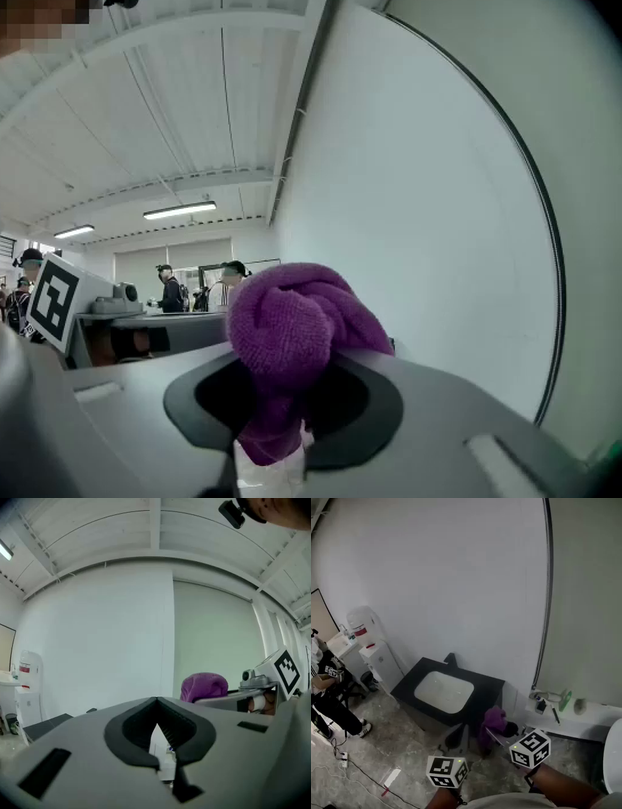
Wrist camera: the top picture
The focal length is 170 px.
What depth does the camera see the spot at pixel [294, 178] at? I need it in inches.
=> Approximately 84.2 inches
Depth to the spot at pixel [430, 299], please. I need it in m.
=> Approximately 0.594 meters
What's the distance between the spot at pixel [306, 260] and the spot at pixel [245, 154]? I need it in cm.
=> Approximately 160.6 centimeters
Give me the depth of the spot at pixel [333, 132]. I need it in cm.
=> Approximately 107.3 centimeters
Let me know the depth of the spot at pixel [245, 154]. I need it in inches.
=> Approximately 80.2 inches
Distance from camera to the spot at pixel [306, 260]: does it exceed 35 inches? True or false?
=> True
